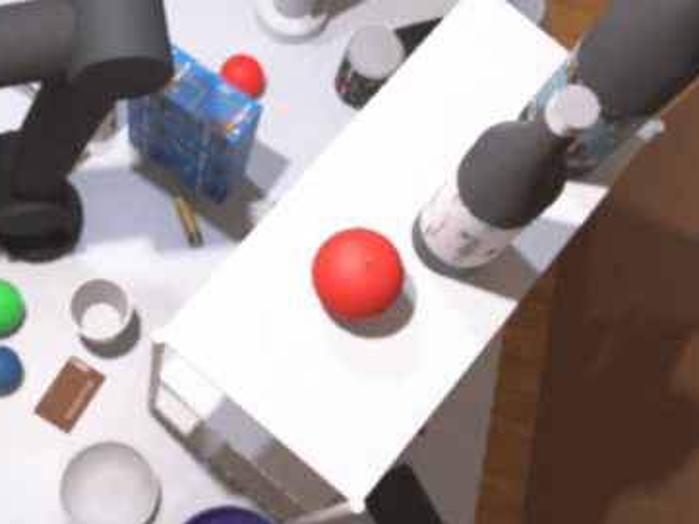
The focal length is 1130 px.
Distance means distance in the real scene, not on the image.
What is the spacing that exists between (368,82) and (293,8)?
149 millimetres

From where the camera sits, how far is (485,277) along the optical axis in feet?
3.352

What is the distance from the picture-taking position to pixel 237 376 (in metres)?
0.957

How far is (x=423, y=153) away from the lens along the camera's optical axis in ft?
3.421

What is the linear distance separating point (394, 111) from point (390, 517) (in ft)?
1.885

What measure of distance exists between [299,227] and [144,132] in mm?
469

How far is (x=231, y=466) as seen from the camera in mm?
1375

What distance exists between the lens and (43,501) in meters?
1.334

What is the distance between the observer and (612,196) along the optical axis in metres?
2.038

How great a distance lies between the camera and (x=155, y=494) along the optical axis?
1327 millimetres

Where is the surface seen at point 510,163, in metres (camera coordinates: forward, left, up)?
(0.809, -0.114, 0.070)

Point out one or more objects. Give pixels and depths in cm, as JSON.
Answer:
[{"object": "bottle", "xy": [500, 186], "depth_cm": 82.3}, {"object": "cup", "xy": [99, 308], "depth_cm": 140.4}]

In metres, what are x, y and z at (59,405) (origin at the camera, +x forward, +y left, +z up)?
(1.366, 0.356, -0.176)

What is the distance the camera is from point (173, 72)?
0.961m
